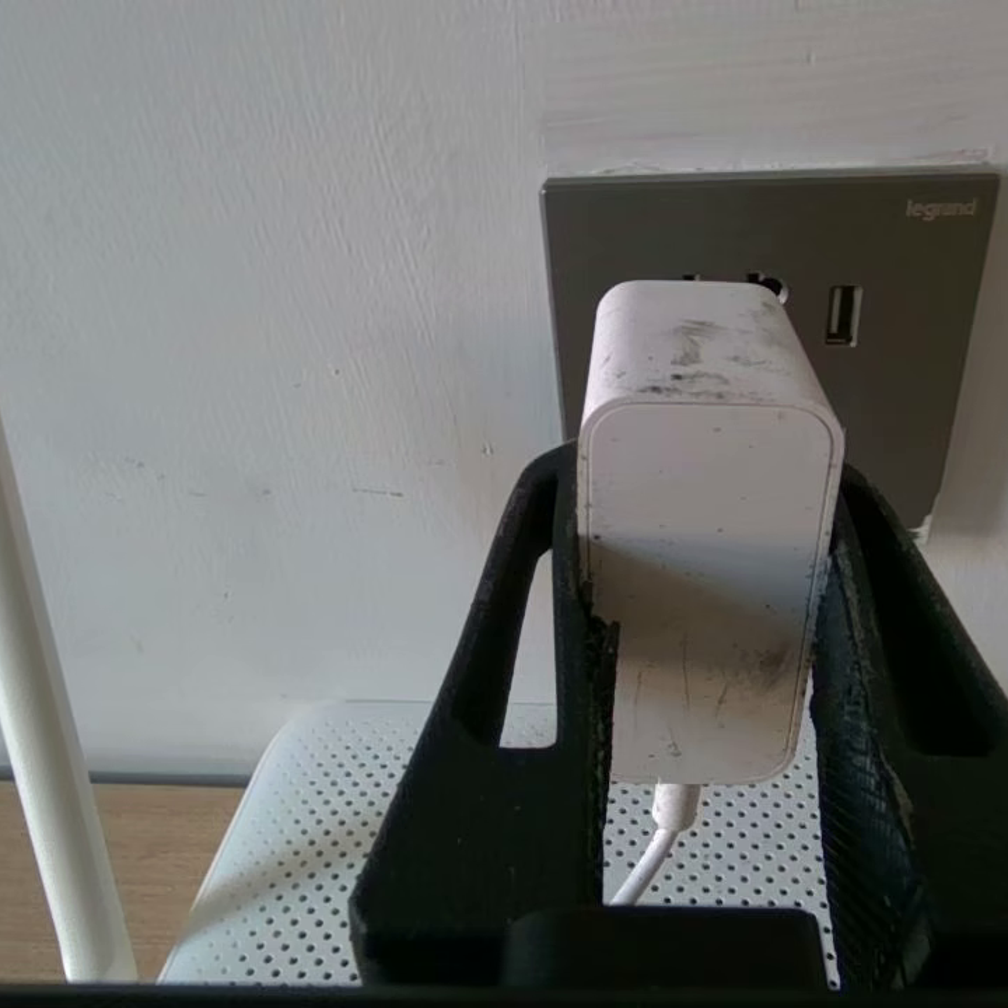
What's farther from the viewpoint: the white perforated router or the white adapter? the white perforated router
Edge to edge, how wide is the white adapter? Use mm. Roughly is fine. 29 mm
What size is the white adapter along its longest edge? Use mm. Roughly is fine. 71 mm
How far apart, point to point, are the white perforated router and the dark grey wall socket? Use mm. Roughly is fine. 194 mm
